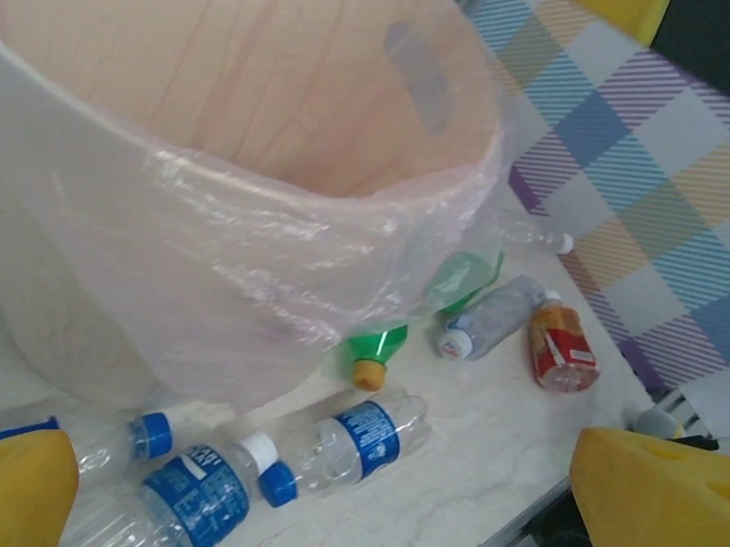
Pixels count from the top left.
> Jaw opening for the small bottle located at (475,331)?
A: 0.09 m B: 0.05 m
B: 0.05 m
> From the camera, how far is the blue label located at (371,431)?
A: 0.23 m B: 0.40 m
B: 0.40 m
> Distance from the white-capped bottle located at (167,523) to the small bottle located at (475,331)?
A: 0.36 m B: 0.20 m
A: 0.36 m
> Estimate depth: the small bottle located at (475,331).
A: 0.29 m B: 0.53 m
B: 0.53 m
